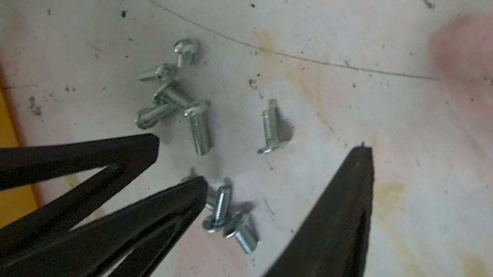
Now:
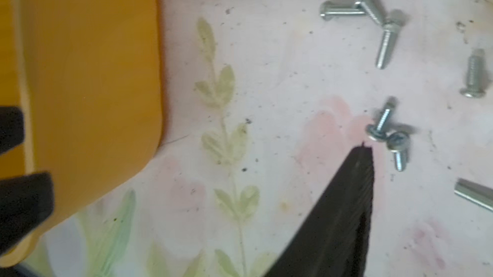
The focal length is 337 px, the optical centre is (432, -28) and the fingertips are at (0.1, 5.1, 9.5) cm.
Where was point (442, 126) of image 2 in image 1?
[273, 190]
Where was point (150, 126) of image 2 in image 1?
out of view
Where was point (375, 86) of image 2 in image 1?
[210, 173]
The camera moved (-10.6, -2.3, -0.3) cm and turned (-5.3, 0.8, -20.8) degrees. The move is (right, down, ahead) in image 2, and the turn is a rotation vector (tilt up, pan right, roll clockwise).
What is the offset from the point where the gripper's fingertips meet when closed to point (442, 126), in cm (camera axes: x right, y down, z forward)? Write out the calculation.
In image 1: (273, 190)
Lens distortion: small
Without the rotation = (273, 190) rotated by (5.3, -0.8, 20.8) degrees = (215, 83)
Disparity in x = 215 - 442 = -227 px
Pixels from centre = 215 - 432 = -217 px
Depth = (focal length * move right - pixels from centre * move ahead) / disparity = (337 * (-10.6) - (-217) * (-0.3)) / (-227) = (-3572.2 - 65.1) / (-227) = -3637.3 / (-227) = 16.0 cm
Right of the camera: about 0.5 cm
Down from the camera: about 6.8 cm
From the fingertips = (right, down, depth) - fingertips = (0.5, 6.8, 16.0) - (0.1, 5.1, 9.5) = (0.4, 1.7, 6.5) cm
Between the fingers? no
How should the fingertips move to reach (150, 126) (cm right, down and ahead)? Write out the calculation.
In image 1: out of view, so can't triangulate
Depth: about 21.6 cm
Right of the camera: about -18.2 cm
Down from the camera: about 9.3 cm
From the fingertips = (right, down, depth) - fingertips = (-18.2, 9.3, 21.6) - (0.1, 5.1, 9.5) = (-18.3, 4.2, 12.1) cm
Between the fingers? no
